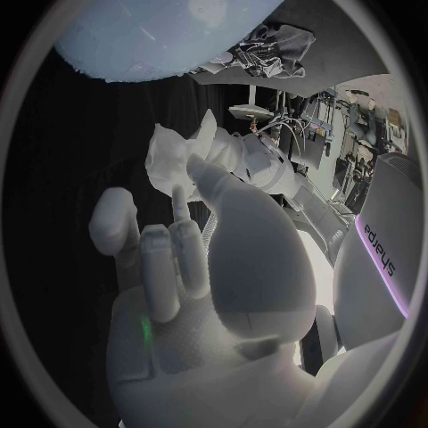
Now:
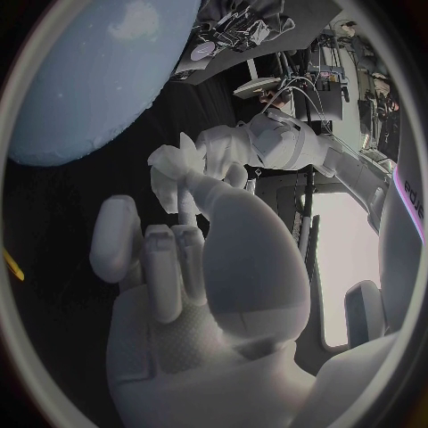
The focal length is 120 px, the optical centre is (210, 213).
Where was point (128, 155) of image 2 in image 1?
[115, 119]
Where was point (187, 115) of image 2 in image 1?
[181, 108]
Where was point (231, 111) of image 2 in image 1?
[220, 124]
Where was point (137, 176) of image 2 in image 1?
[118, 144]
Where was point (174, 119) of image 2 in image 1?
[168, 105]
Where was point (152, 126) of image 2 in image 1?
[146, 101]
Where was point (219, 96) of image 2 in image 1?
[214, 105]
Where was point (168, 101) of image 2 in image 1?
[169, 86]
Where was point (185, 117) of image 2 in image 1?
[178, 109]
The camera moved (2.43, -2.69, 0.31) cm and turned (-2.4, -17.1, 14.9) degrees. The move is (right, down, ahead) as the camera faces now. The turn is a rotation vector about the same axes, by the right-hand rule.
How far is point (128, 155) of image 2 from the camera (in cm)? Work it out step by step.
In image 1: (115, 119)
Lens distortion: too large to triangulate
Depth ≈ 50.3 cm
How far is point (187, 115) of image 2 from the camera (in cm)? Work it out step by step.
In image 1: (181, 108)
Lens distortion: too large to triangulate
Depth ≈ 92.6 cm
